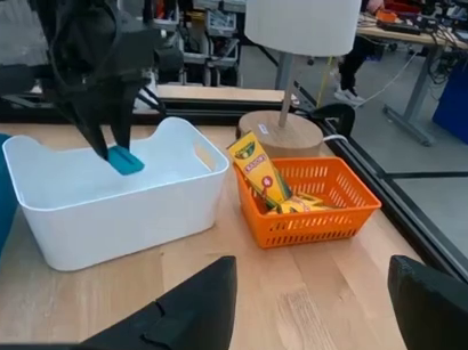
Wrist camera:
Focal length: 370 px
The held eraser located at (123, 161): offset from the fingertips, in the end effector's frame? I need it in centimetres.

Left 17.4 cm, then down 3.7 cm, then forward 28.7 cm.

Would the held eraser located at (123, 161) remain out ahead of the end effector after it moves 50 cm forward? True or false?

False.

